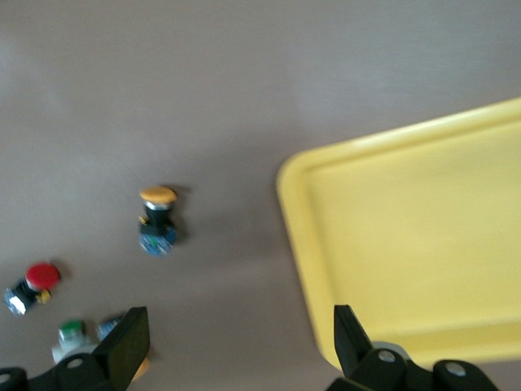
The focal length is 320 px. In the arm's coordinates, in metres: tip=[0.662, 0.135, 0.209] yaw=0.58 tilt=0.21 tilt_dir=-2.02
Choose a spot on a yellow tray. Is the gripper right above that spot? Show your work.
Yellow tray: at (402, 217)
Going straight down, the gripper lands at: (282, 212)
Gap right in the picture ~ 0.131 m
Gap up in the picture ~ -0.007 m
Picture right, in the arm's axes = (cos(yaw), sin(yaw)) = (cos(0.58), sin(0.58)) = (0.836, 0.548)
Picture up, in the arm's axes = (-sin(yaw), cos(yaw)) = (-0.548, 0.836)
Move = gap right * picture right + gap up * picture up = 0.131 * (0.836, 0.548) + (-0.007) * (-0.548, 0.836) = (0.113, 0.066) m
New position = tip + move = (0.662, 0.135) + (0.113, 0.066) = (0.775, 0.201) m
Length of the move = sqrt(0.113**2 + 0.066**2) = 0.131 m
Lined up (within 0.02 m)? 0.131 >= 0.02, so no
